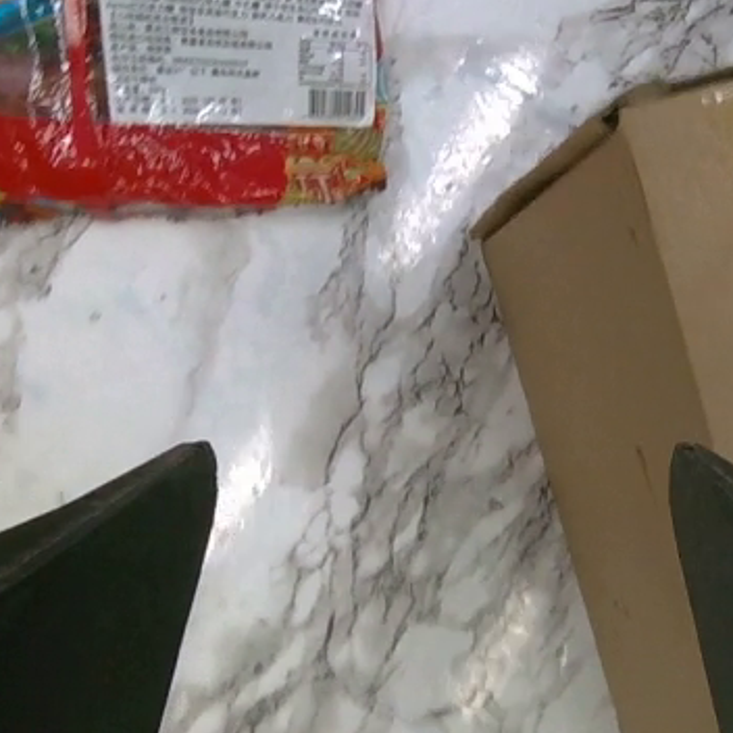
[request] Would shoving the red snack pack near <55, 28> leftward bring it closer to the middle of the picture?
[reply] No.
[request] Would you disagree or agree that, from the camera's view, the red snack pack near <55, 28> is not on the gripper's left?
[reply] Disagree.
